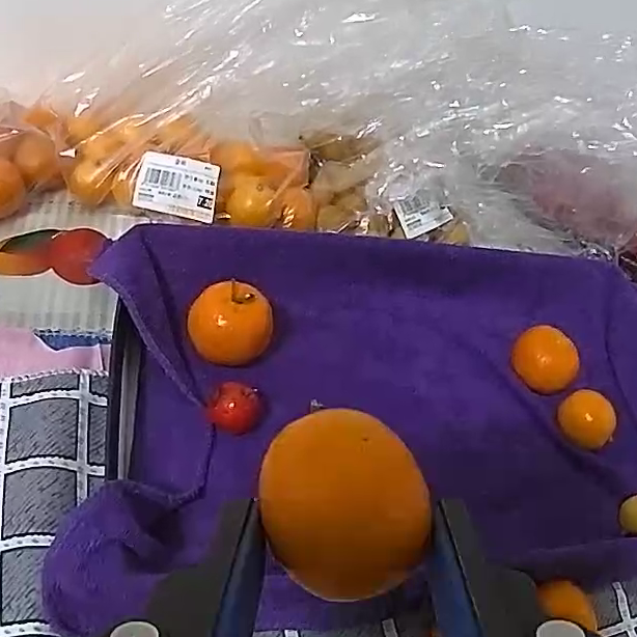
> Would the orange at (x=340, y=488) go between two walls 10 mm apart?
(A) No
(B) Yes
A
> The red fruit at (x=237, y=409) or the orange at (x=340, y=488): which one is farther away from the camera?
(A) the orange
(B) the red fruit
B
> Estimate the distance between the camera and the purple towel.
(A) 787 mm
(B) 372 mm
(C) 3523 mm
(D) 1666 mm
B
